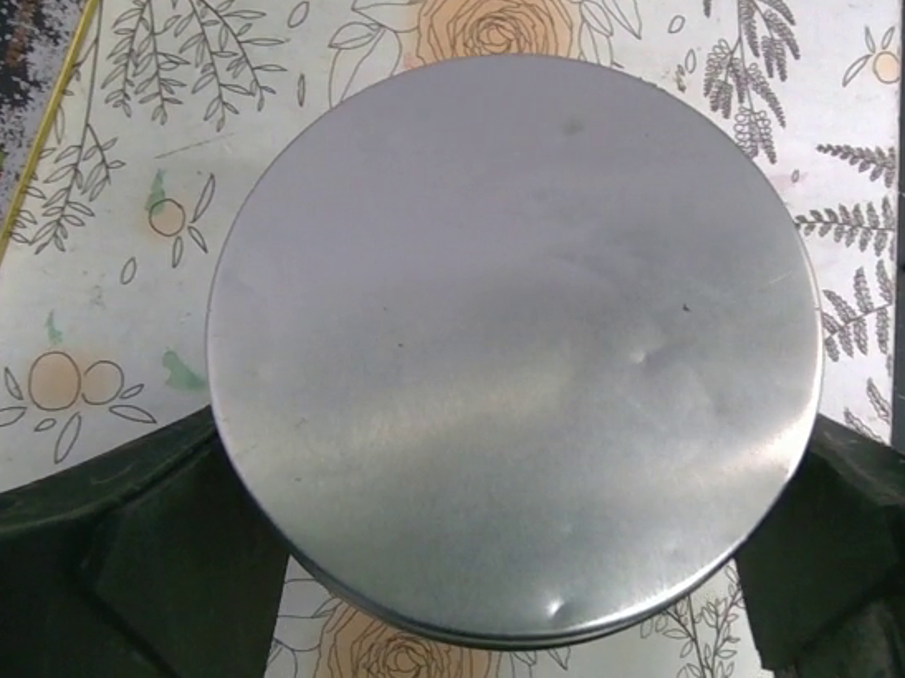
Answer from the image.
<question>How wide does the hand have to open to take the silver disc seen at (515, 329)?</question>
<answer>Maybe 3.1 in.</answer>
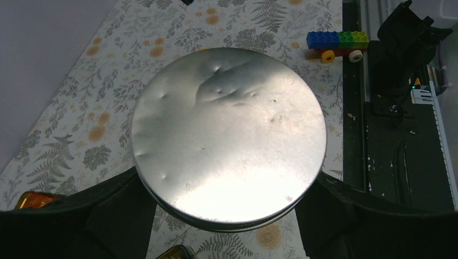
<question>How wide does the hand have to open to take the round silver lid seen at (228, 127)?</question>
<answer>Maybe 3.1 in.</answer>
